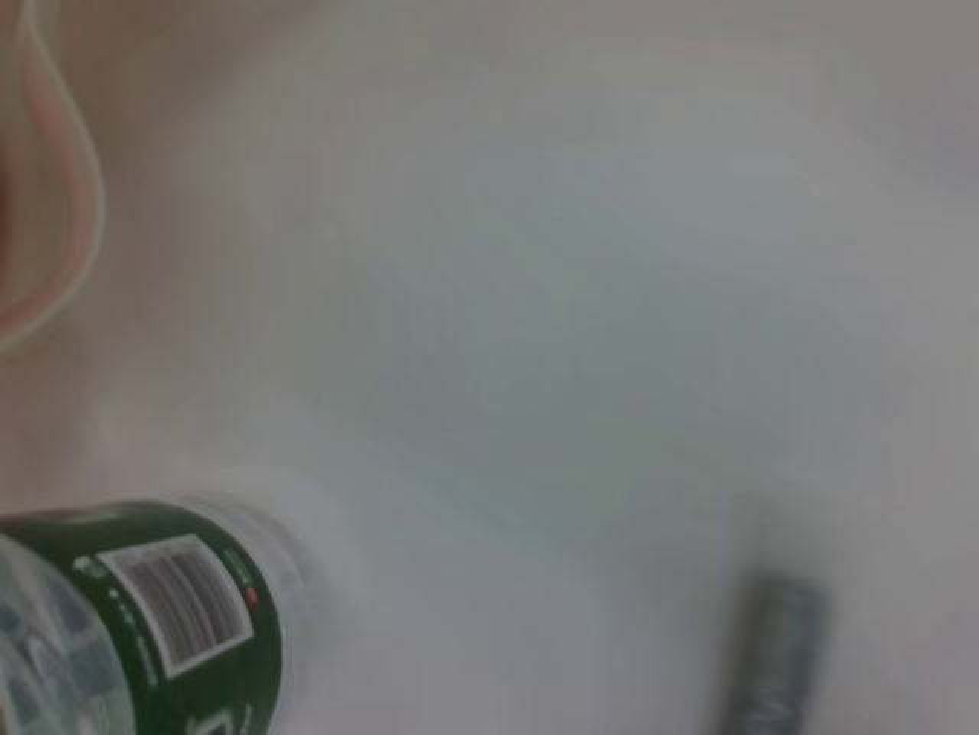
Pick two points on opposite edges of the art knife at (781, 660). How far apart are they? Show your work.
True size ≈ 1.5 cm
Endpoints: (738, 651), (817, 668)
Size in the image = √((817 − 738)² + (668 − 651)²) = 81 px
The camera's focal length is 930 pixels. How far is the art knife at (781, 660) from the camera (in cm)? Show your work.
Distance = focal length × true size / size in the image = 930 × 1.5 / 81 = 17.2 cm
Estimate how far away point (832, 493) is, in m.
0.183
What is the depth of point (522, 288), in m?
0.196
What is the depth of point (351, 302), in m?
0.202
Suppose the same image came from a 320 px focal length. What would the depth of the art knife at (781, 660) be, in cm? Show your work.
Distance = focal length × true size / size in the image = 320 × 1.5 / 81 = 5.9 cm
